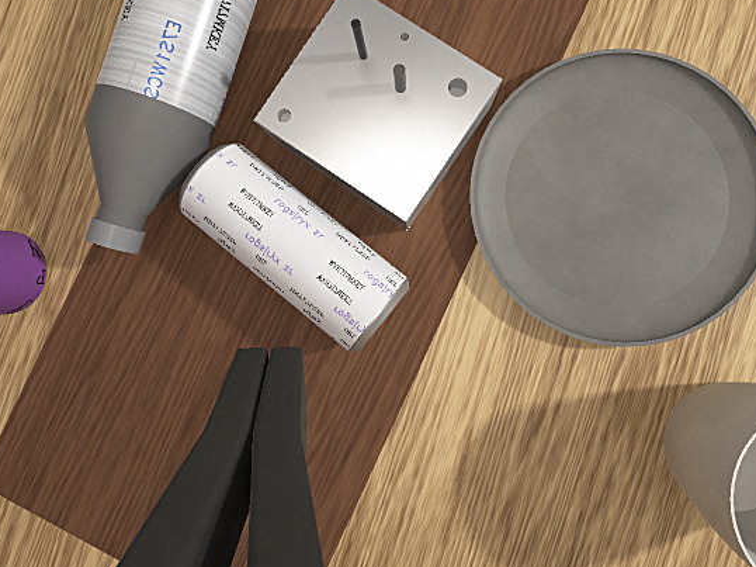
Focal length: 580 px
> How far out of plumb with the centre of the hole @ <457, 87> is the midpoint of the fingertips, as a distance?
14.0 centimetres.
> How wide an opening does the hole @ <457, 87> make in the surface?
1.0 centimetres.
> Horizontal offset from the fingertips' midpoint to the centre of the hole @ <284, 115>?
11.7 centimetres.
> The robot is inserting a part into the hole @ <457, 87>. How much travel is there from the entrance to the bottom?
1.6 centimetres.
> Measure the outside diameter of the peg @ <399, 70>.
0.6 centimetres.
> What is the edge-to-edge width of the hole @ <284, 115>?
0.8 centimetres.
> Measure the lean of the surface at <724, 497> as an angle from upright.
1°.
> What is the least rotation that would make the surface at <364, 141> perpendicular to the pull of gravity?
0°.
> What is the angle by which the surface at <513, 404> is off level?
0°.
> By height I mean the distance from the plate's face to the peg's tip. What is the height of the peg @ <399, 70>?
2.6 centimetres.
